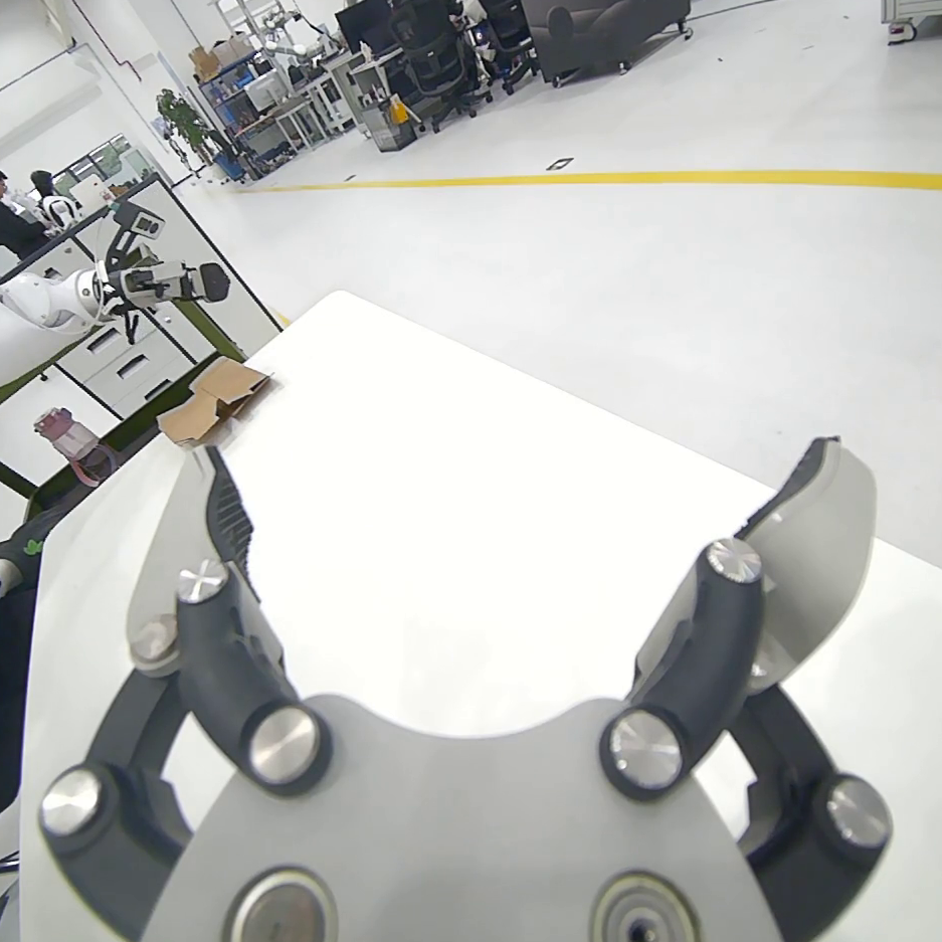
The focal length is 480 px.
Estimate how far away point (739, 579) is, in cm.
7.3
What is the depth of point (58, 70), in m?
5.03
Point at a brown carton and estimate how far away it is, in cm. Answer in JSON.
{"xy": [226, 386], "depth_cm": 67.3}
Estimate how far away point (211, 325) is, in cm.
98.7
